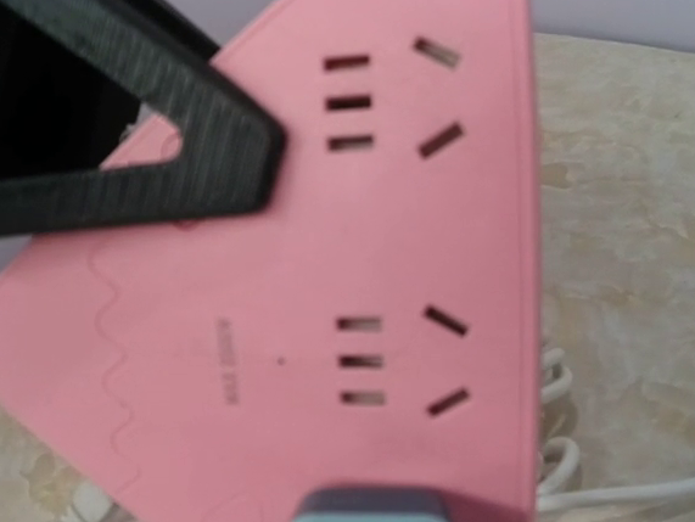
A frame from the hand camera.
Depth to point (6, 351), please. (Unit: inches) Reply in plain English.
The depth of point (6, 351) is 4.6 in.
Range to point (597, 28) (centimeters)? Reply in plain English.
The depth of point (597, 28) is 53.2 cm.
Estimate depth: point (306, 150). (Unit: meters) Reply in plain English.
From where the picture was taken, point (306, 150) is about 0.097 m away.
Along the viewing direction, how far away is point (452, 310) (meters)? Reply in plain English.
Along the camera's viewing axis, point (452, 310) is 0.095 m out.
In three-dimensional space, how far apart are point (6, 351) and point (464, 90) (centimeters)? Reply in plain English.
The Euclidean distance from point (6, 351) to point (464, 90) measures 10.1 cm.
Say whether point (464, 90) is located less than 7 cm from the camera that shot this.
No.
